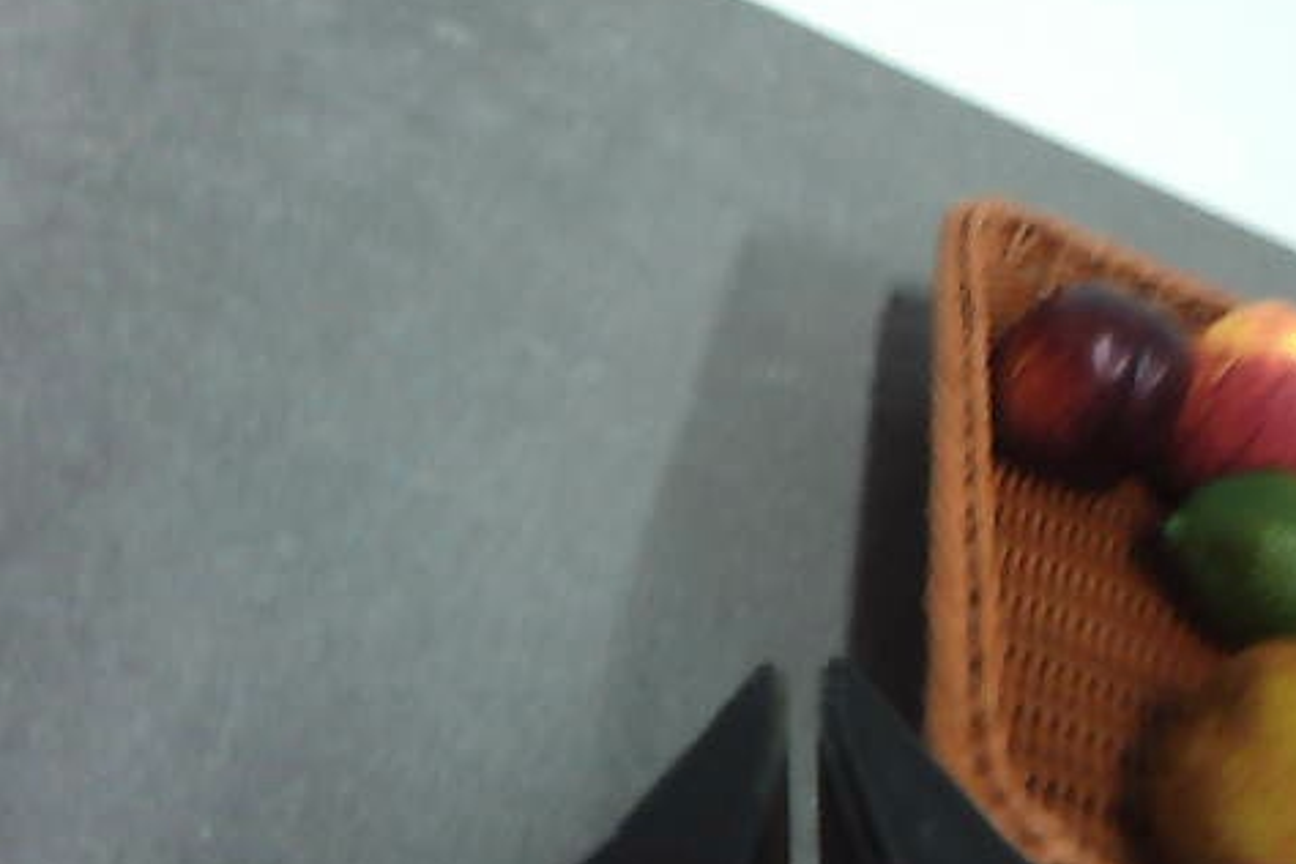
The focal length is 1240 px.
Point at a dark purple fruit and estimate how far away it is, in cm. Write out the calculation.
Location: (1089, 378)
Edges: (1052, 474), (1120, 292)
Span in pixels = sqrt((1120 - 1052)**2 + (474 - 292)**2) = 194 px
True span ~ 6.1 cm
Depth = focal length * true span / span in pixels = 1240 * 6.1 / 194 = 39.0 cm
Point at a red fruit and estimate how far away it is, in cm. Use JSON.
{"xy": [1286, 395], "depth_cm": 38.8}
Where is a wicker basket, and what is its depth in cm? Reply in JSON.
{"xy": [1043, 646], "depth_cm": 34.4}
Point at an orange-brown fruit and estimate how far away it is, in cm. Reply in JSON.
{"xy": [1280, 783], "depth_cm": 27.5}
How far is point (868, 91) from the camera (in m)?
0.68
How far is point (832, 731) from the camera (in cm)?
10.5
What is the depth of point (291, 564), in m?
0.27
